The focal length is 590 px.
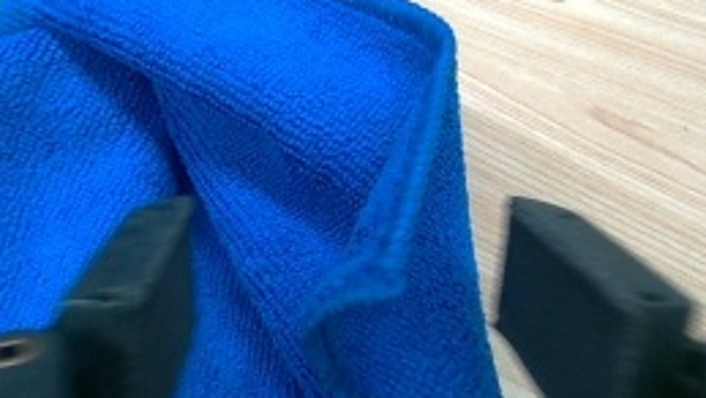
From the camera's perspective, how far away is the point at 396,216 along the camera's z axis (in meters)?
0.106

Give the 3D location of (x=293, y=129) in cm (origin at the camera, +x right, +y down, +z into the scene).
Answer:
(-1.4, -1.6, 13.6)

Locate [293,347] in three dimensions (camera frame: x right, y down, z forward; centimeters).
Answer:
(-1.3, 3.2, 12.6)

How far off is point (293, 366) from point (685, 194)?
136mm

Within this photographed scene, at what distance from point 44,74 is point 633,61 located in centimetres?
20.1

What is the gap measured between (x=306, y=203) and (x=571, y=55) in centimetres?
13.9

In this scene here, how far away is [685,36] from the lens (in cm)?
23.7

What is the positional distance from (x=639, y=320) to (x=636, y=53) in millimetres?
188

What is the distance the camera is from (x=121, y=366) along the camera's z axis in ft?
0.220

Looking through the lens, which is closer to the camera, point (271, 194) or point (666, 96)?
point (271, 194)

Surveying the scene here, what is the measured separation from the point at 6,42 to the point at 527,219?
13.7cm

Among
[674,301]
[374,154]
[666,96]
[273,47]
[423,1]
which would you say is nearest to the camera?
[674,301]

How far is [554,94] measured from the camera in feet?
0.710

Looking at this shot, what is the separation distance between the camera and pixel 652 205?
7.40 inches

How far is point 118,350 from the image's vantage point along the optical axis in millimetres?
67

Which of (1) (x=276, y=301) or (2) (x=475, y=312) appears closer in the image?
(2) (x=475, y=312)

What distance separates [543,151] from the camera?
200mm

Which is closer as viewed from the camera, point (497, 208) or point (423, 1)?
point (497, 208)

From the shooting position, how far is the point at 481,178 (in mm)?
192

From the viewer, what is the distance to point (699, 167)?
0.198m

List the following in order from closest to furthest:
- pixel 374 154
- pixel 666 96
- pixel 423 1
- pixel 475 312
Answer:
pixel 475 312, pixel 374 154, pixel 666 96, pixel 423 1

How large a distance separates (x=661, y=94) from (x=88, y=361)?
21.2 centimetres

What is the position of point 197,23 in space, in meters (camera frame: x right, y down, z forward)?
(-0.040, -0.045, 0.148)
